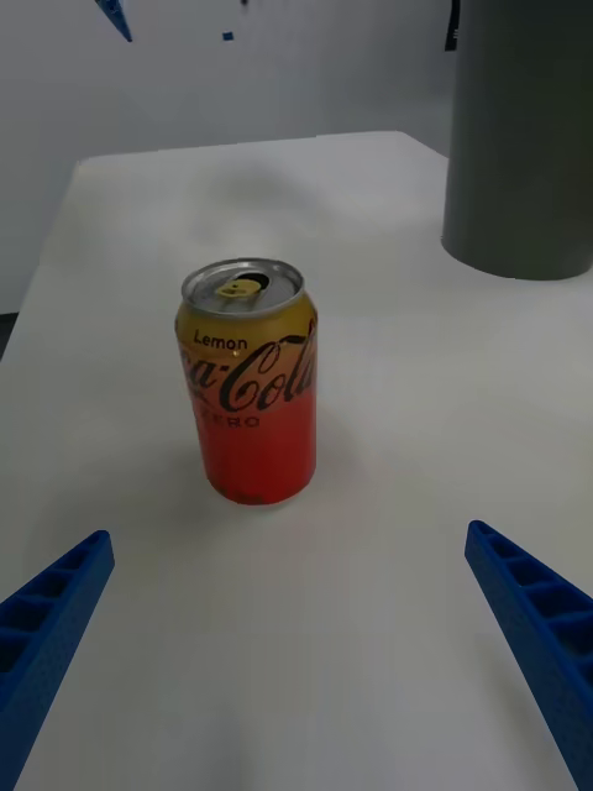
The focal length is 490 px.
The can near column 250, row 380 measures 6 cm across.
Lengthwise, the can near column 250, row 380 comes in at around 13 cm.
